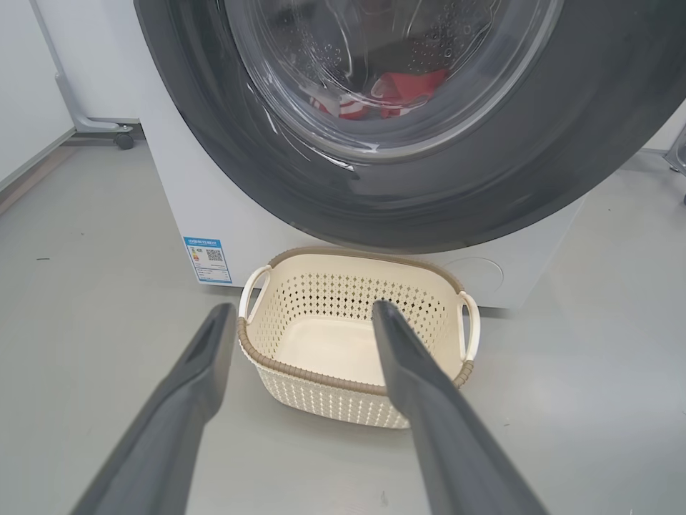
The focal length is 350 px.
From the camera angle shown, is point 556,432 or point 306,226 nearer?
point 306,226

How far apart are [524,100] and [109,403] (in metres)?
0.636

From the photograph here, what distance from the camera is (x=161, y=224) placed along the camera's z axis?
0.790m

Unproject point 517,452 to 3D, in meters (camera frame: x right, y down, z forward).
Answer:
(0.216, 0.244, 0.463)

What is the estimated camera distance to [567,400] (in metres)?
0.524

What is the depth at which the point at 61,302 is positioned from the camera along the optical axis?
60.4 cm

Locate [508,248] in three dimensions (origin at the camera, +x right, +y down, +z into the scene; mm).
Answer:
(228, -12, 516)

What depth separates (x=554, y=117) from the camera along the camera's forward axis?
33.6 cm

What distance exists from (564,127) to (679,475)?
46.0 cm

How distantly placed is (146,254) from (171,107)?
1.385 ft

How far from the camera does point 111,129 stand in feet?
3.491

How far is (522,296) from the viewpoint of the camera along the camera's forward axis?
1.909ft

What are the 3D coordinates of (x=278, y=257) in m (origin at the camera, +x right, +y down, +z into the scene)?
(-0.094, 0.001, 0.501)

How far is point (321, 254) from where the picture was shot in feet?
1.709

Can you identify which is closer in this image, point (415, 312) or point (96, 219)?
point (415, 312)

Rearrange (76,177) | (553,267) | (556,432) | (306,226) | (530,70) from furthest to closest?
(76,177), (553,267), (556,432), (306,226), (530,70)

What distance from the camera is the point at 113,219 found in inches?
31.44

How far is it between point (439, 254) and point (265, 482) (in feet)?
1.231

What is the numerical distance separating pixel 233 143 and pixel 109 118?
0.986m

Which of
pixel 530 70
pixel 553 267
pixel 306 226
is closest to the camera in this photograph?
pixel 530 70

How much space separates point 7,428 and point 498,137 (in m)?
0.727

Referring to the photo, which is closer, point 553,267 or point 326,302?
point 326,302

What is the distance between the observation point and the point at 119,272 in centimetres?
66.9
